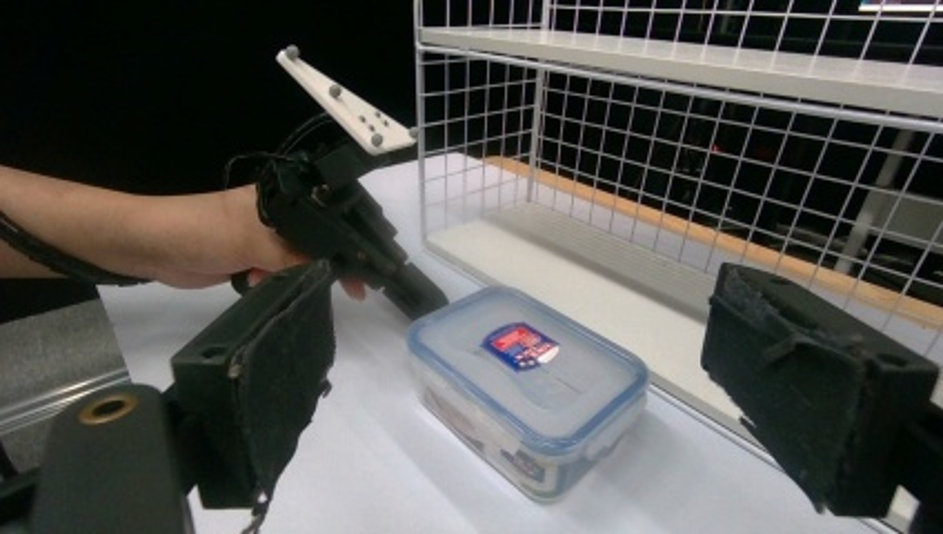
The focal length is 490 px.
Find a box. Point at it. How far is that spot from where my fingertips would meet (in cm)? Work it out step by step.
Where the fingertips would meet: pixel (508, 294), depth ≈ 11.2 cm
Box: pixel (530, 377), depth ≈ 25.5 cm
Forward = object depth - fingertip depth = 25.5 - 11.2 = 14.3 cm
Right of the fingertips ≈ 2.3 cm
Down from the fingertips ≈ 5.2 cm
Straight-line distance = √(forward² + right² + down²) = √(14.3² + 2.3² + 5.2²) = 15.4 cm
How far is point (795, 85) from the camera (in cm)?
21.3
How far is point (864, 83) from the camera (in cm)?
19.4
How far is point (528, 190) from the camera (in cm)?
56.2
